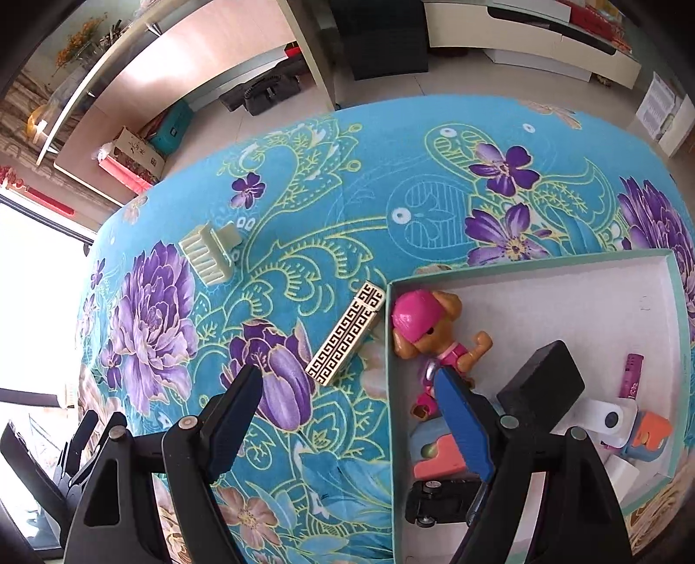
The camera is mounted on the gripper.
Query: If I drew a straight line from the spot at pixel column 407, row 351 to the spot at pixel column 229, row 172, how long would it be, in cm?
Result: Approximately 26.6 centimeters.
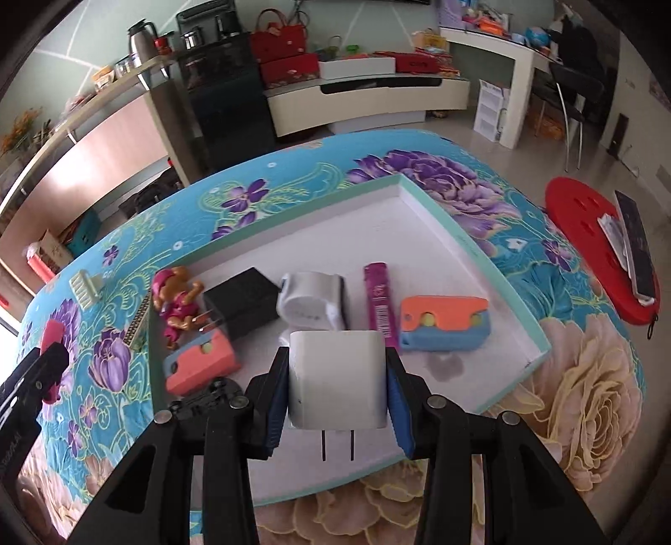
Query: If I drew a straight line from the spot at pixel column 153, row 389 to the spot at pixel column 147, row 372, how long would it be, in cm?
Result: Approximately 5.3 centimeters.
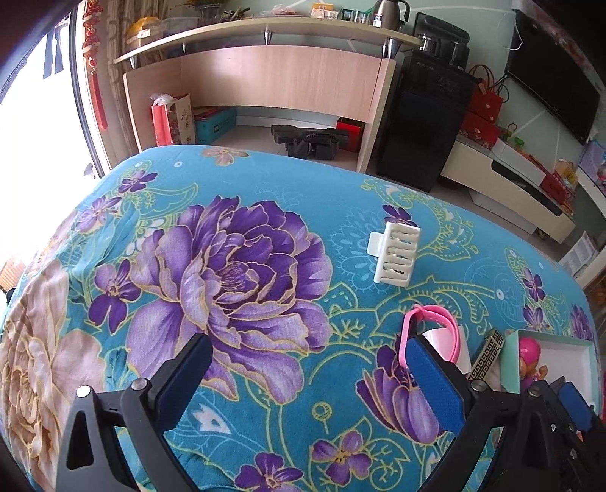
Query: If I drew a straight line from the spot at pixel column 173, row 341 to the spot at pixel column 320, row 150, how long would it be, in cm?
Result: Approximately 113.4 centimeters.
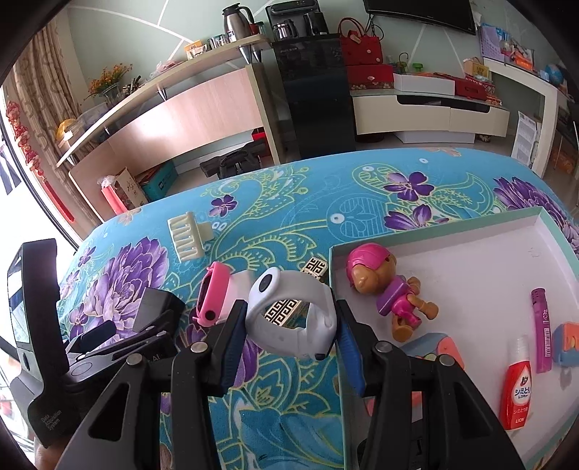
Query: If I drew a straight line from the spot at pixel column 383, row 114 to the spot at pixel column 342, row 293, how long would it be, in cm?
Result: Approximately 120.8 centimeters.
